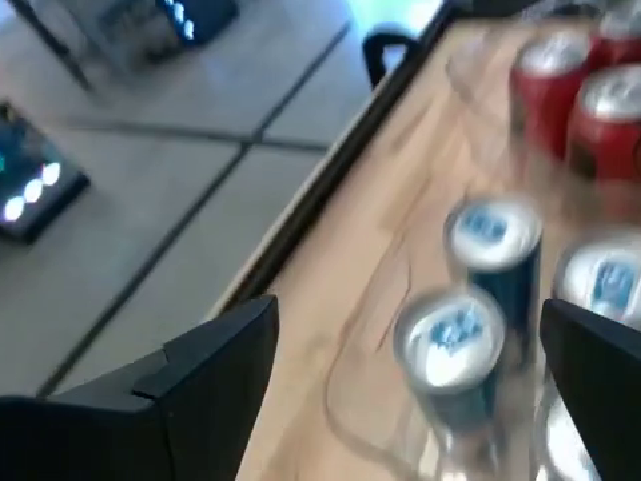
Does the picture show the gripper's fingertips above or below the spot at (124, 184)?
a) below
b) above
a) below
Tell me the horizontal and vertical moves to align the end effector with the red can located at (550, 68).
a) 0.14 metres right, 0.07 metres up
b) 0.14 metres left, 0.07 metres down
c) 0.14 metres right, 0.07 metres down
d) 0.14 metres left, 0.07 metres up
a) 0.14 metres right, 0.07 metres up
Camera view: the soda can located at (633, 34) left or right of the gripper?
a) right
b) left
a) right
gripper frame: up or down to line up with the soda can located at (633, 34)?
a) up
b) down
a) up
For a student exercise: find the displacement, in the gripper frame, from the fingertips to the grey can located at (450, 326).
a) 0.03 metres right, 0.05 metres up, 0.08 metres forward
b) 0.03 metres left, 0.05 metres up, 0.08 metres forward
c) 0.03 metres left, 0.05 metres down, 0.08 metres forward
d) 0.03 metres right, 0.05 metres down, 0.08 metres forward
d) 0.03 metres right, 0.05 metres down, 0.08 metres forward
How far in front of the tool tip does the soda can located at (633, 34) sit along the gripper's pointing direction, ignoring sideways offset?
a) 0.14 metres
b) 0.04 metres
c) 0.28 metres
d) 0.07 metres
c) 0.28 metres
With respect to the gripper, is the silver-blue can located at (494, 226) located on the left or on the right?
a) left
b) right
b) right
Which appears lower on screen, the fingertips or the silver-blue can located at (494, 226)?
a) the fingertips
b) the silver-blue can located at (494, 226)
a) the fingertips
